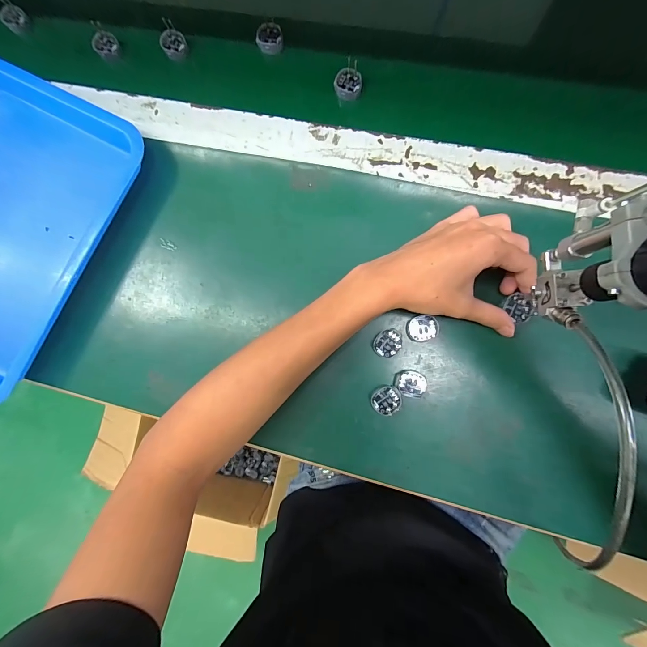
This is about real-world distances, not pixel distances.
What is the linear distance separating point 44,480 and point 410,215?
5.822 ft

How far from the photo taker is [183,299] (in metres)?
0.34

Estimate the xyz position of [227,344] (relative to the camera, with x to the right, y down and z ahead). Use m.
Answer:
(-0.100, 0.022, 0.328)

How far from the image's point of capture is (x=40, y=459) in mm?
1297

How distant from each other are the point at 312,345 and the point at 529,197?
25.6cm

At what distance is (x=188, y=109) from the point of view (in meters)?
0.36

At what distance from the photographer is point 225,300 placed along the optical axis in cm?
33.3

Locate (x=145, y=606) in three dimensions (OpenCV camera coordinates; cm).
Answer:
(-11.1, 17.6, 19.6)

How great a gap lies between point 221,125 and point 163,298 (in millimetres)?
200

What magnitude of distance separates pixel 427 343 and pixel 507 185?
0.572ft

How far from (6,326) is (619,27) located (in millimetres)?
967

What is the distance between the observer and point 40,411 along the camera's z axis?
4.200 feet

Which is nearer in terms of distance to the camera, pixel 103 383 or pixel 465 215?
pixel 465 215

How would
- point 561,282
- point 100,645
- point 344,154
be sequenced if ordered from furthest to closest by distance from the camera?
point 344,154 → point 561,282 → point 100,645

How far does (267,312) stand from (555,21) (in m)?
0.69

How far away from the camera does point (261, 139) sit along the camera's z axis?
34.2cm

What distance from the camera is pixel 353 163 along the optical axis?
326mm

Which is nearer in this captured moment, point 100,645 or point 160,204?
point 100,645

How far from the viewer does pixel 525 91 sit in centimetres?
32.8

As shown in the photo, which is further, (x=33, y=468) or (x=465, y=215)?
(x=33, y=468)

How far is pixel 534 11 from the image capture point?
0.70 m

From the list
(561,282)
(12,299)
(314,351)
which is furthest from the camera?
(12,299)

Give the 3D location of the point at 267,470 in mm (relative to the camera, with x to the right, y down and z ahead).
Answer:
(-181, 476, 1021)
